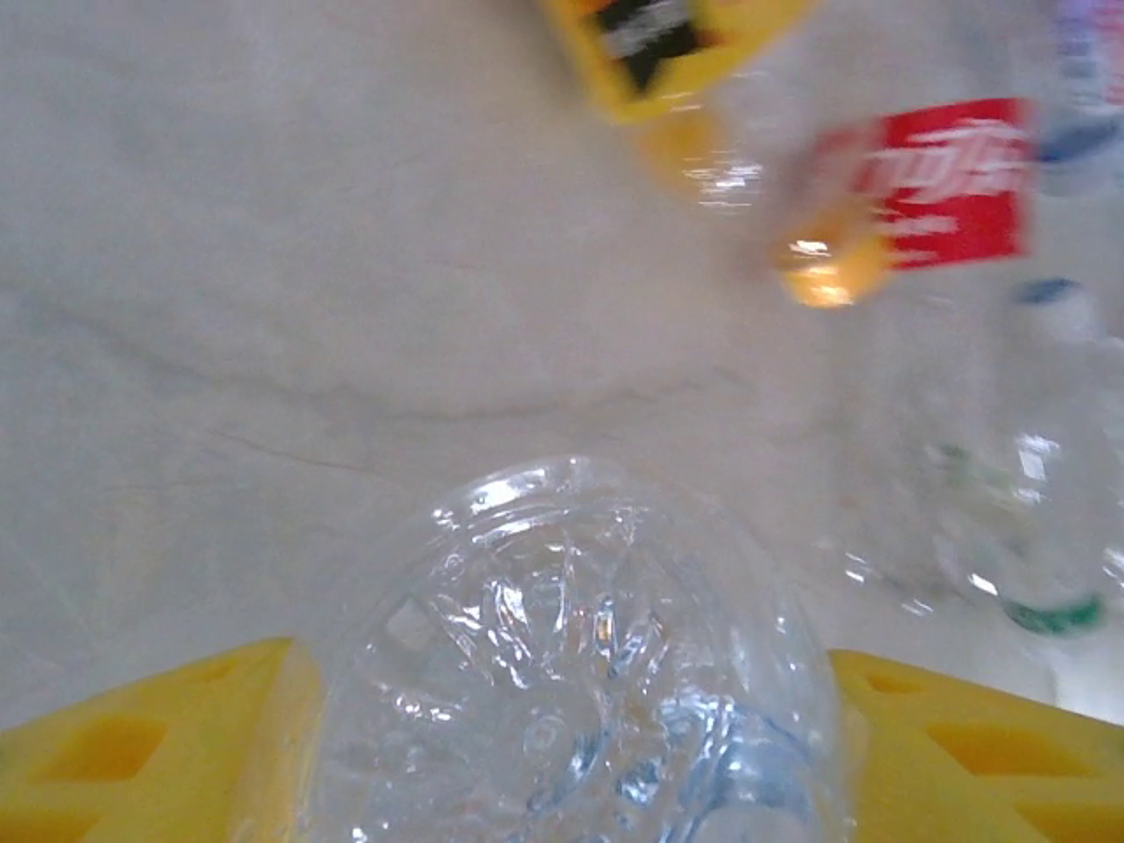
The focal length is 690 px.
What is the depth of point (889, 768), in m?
0.070
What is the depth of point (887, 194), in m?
0.203
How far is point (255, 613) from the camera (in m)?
0.152
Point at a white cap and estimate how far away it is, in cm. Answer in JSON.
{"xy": [1056, 308], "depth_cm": 29.5}
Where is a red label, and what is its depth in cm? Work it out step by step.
Location: (945, 180)
Edge pixels: (870, 194), (1028, 174)
Span in pixels = √((1028 − 870)² + (194 − 174)²) = 159 px
Real span ≈ 4.5 cm
Depth = focal length × real span ÷ span in pixels = 690 × 4.5 ÷ 159 = 19.5 cm
